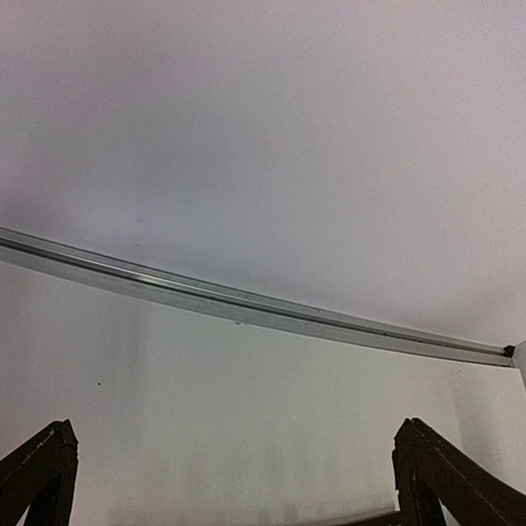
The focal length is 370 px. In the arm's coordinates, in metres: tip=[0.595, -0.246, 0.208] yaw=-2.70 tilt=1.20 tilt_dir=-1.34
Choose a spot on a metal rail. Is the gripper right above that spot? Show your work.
Metal rail: at (13, 247)
Spot straight below the gripper: (107, 483)
Gap right in the image ≈ -0.123 m
Gap up in the image ≈ 0.184 m
Image right, in the arm's axes = (cos(yaw), sin(yaw)) = (cos(-2.70), sin(-2.70)) = (-0.904, -0.427)
Image up, in the arm's axes = (-sin(yaw), cos(yaw)) = (0.427, -0.904)
Move = gap right × image right + gap up × image up = -0.123 × (-0.904, -0.427) + 0.184 × (0.427, -0.904) = (0.190, -0.114) m
New position = tip + move = (0.595, -0.246) + (0.190, -0.114) = (0.785, -0.360) m
Length of the move = √(0.190² + (-0.114)²) = 0.222 m
Lined up (within 0.02 m)? 0.222 ≥ 0.02, so no
